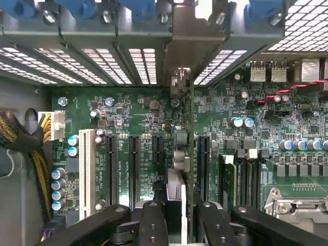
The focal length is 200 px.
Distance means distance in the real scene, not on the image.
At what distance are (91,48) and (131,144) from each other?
10.3 centimetres

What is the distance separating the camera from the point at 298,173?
182mm

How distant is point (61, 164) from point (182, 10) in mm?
163

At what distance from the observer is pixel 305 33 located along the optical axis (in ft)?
0.385

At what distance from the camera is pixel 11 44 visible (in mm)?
82

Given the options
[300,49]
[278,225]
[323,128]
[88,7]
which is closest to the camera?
[88,7]

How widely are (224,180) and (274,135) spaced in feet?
0.205

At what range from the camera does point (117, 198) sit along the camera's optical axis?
180 millimetres

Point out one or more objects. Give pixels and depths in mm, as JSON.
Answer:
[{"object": "gpu", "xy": [191, 153], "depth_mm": 119}, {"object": "motherboard", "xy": [127, 117], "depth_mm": 181}]

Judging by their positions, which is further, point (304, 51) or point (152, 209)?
point (304, 51)

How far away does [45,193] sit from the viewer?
6.71 inches

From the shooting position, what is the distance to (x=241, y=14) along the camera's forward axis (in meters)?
0.072

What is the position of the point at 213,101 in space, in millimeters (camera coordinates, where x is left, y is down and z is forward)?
(-46, -22, 182)

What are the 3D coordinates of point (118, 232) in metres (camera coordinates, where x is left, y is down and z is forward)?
(0.021, 0.050, 0.094)

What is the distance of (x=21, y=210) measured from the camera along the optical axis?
5.98 inches

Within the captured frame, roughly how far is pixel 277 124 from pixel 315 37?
0.081m

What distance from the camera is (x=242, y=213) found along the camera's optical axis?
99 mm

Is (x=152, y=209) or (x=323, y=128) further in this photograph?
(x=323, y=128)
